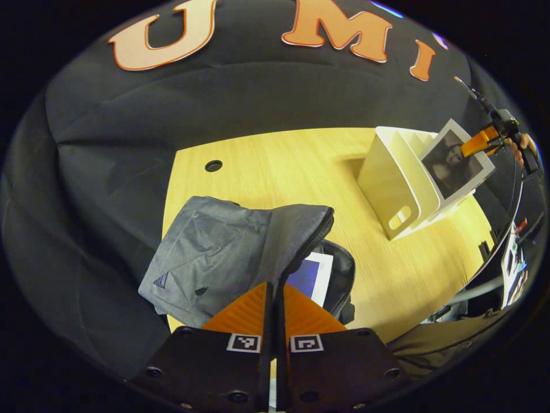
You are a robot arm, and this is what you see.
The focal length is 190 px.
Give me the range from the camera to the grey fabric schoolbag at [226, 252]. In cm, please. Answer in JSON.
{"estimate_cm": 35.0}
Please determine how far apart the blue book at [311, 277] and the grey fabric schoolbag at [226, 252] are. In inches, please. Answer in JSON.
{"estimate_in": 7.1}
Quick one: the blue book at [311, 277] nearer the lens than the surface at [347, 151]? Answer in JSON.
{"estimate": true}
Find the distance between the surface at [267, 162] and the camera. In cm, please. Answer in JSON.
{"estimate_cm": 56.3}
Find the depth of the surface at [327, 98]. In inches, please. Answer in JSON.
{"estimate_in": 21.1}
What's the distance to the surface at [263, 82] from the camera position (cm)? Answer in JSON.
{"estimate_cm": 43.6}
